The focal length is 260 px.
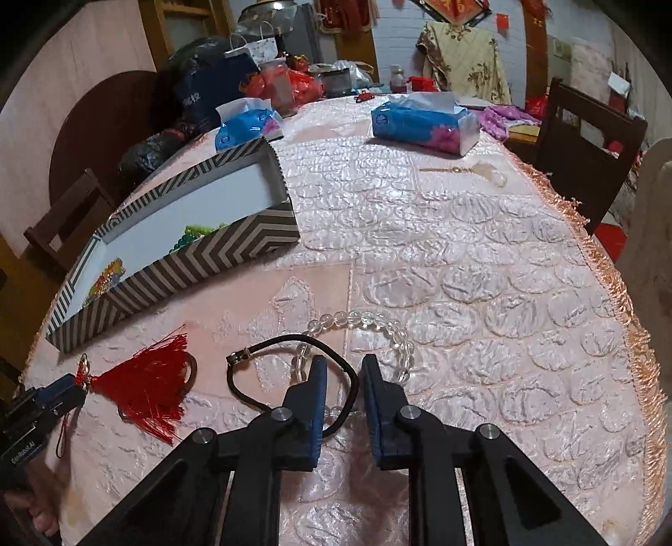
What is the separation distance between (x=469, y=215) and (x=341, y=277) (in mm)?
122

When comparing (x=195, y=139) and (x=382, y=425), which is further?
(x=195, y=139)

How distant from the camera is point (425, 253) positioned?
169 millimetres

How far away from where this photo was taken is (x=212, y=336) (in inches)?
6.13

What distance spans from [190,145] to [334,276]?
822mm

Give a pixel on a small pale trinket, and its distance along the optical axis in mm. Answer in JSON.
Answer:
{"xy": [483, 174], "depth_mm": 229}

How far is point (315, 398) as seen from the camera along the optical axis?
0.086 meters

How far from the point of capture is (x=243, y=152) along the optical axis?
12.23 inches

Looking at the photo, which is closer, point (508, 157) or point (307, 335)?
point (307, 335)

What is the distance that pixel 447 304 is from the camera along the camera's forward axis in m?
0.142

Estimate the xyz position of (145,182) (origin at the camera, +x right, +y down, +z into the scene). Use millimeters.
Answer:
(-486, -292, 472)

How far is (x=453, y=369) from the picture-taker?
119mm

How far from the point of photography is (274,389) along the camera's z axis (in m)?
0.128

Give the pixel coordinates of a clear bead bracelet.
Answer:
(370, 332)

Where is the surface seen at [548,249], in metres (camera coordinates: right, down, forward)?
(0.167, -0.039, 0.153)

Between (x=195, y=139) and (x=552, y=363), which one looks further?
(x=195, y=139)

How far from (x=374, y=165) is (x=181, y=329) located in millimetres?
255

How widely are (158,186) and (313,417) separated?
394 mm

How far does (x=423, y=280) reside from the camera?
15.5 centimetres
